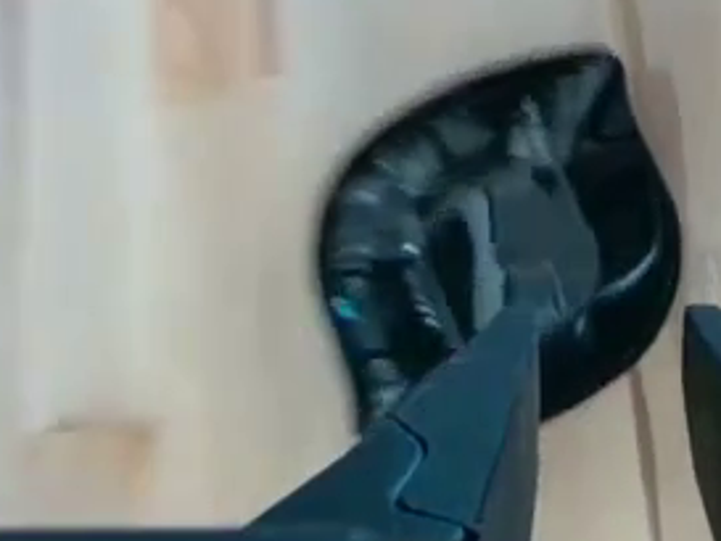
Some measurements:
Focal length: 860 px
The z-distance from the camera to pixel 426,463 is 7 cm.
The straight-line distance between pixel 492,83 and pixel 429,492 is 16 cm.
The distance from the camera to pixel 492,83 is 21 cm.
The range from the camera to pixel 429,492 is 6 cm.
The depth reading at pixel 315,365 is 24 cm.
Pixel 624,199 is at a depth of 19 cm.
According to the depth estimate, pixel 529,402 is 8 cm from the camera.
